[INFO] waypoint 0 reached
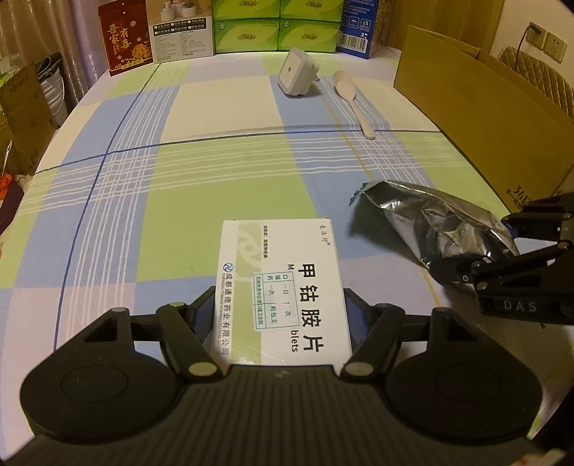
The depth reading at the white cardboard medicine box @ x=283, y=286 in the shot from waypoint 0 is 0.14 m.
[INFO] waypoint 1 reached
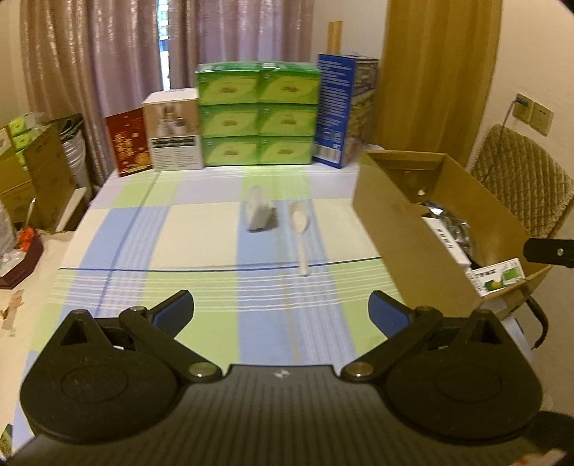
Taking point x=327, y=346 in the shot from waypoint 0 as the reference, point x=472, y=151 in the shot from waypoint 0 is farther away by 0.16 m.
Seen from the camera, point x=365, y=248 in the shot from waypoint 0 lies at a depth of 0.20 m.
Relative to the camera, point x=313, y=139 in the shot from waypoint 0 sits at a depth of 0.29 m.
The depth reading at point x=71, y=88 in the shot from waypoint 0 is 0.98 m.
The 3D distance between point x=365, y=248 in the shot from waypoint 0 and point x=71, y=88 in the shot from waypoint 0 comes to 1.64 m.
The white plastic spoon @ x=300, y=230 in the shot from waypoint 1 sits 0.48 m from the camera.
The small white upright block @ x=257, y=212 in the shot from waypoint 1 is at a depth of 0.44 m.
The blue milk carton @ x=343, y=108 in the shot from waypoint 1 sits 0.56 m from the camera.
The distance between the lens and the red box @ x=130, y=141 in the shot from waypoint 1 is 0.54 m.
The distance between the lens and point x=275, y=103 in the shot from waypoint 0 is 0.34 m.
